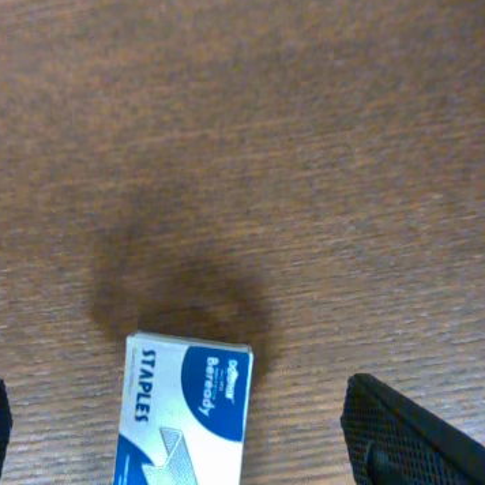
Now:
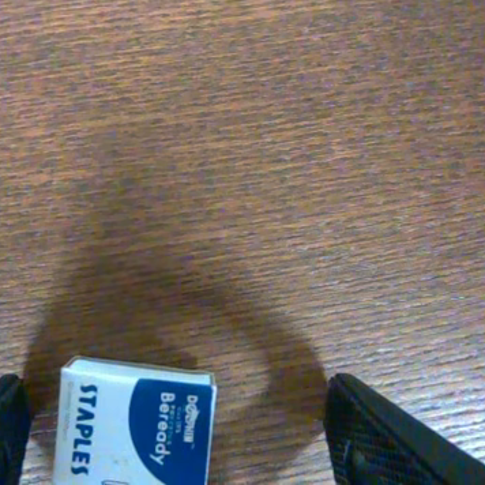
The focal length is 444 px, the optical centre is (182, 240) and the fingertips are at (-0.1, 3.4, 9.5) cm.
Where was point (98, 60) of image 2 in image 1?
[155, 87]
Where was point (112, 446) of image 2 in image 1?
[167, 399]
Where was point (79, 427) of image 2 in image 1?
[141, 383]
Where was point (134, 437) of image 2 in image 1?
[185, 393]
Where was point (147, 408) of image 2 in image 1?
[196, 369]
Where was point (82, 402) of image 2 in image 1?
[143, 364]
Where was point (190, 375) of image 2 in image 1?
[231, 345]
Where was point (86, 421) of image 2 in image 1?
[147, 379]
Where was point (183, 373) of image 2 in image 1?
[225, 344]
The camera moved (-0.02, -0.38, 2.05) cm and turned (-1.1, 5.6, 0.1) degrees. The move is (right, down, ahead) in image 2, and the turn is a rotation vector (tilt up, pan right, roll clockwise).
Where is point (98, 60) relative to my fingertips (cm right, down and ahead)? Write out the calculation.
Same point in image 1: (155, 87)
Lens distortion: small
With the camera's turn undone = (155, 87) rotated by (1.1, -5.6, -0.1) degrees = (110, 76)
Disparity in y = 76 - 60 = 16 px
Pixels from centre = 76 - 240 = -164 px
Depth = (focal length * move down - pixels from centre * move ahead) / disparity = (444 * (-0.38) - (-164) * 2.05) / 16 = (-168.72 - (-336.2)) / 16 = 167.48 / 16 = 10.5 cm
Right of the camera = (x - centre x) * depth / focal length = (98 - 182) * 10.5 / 444 = -2.0 cm
Down from the camera = (y - centre y) * depth / focal length = (60 - 240) * 10.5 / 444 = -4.3 cm
From the fingertips = (right, down, depth) - fingertips = (-2.0, -4.3, 10.5) - (-0.1, 3.4, 9.5) = (-1.9, -7.7, 1.0) cm
Would the fingertips close on that exact spot? no
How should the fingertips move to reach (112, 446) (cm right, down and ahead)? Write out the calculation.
Same point in image 1: (167, 399)
Lens distortion: small
With the camera's turn undone = (167, 399) rotated by (1.1, -5.6, -0.1) degrees = (124, 391)
Disparity in y = 391 - 446 = -55 px
Pixels from centre = 391 - 240 = 151 px
Depth = (focal length * move down - pixels from centre * move ahead) / disparity = (444 * (-0.38) - 151 * 2.05) / (-55) = (-168.72 - 309.55) / (-55) = -478.27 / (-55) = 8.7 cm
Right of the camera = (x - centre x) * depth / focal length = (112 - 182) * 8.7 / 444 = -1.4 cm
Down from the camera = (y - centre y) * depth / focal length = (446 - 240) * 8.7 / 444 = 4.0 cm
From the fingertips = (right, down, depth) - fingertips = (-1.4, 4.0, 8.7) - (-0.1, 3.4, 9.5) = (-1.3, 0.6, -0.8) cm
Would the fingertips close on that exact spot? yes
